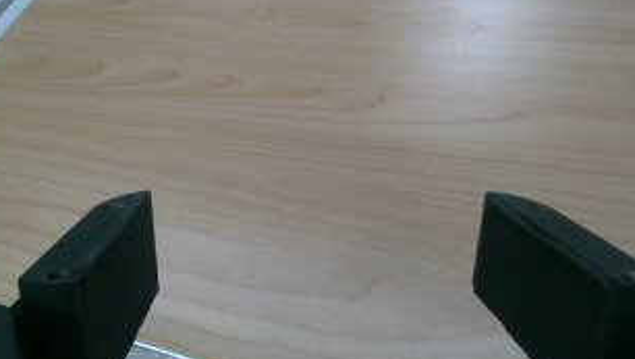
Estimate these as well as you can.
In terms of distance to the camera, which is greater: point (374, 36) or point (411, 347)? Point (374, 36)
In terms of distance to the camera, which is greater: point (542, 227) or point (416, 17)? Point (416, 17)
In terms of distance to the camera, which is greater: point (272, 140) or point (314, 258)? Point (272, 140)
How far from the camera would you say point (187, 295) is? 0.180 m
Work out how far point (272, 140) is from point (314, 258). 0.067 m
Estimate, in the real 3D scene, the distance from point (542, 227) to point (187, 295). 0.141 m
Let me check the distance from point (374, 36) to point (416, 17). 0.028 m
